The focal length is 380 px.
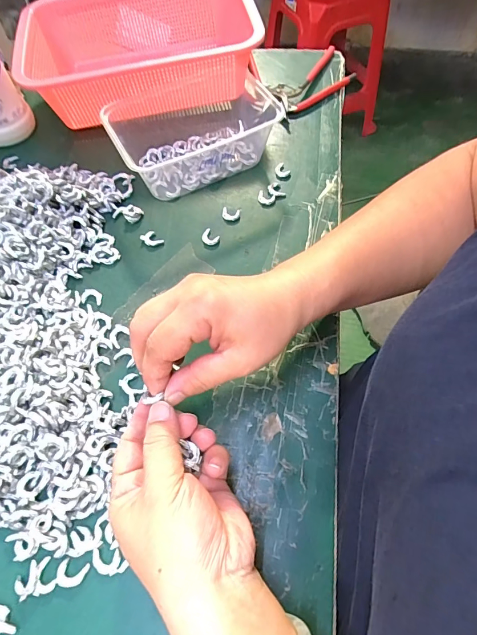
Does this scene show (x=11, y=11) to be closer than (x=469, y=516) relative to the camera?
No

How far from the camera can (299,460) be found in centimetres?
27.0

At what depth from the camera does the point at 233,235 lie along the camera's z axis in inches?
14.61

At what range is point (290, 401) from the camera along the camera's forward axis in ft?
0.953

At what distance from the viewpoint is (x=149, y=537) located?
0.187 meters

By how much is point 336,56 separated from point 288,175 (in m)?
0.231

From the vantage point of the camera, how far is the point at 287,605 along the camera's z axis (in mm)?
230

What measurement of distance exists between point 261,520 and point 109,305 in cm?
21.2

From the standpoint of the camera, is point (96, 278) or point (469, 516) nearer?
point (469, 516)

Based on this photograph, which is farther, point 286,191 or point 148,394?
point 286,191

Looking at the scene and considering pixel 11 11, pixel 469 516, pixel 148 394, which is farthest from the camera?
pixel 11 11

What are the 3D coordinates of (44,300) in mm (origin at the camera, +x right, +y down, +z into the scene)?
(-168, -15, 328)

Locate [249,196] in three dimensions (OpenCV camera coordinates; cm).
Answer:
(1.1, -12.5, 39.3)

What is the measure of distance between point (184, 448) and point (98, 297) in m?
0.170

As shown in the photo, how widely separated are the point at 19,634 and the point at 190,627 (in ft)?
0.431

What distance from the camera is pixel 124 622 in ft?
0.757

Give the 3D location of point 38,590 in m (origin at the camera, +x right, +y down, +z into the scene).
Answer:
(-0.125, 0.171, 0.237)

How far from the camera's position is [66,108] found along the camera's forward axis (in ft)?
1.365

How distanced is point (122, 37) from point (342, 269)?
0.465m

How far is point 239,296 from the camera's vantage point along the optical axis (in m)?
0.221

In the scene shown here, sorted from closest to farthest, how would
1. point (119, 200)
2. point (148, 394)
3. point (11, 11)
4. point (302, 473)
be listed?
point (148, 394) < point (302, 473) < point (119, 200) < point (11, 11)

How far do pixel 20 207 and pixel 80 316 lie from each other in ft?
0.395

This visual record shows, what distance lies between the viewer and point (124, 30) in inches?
19.26
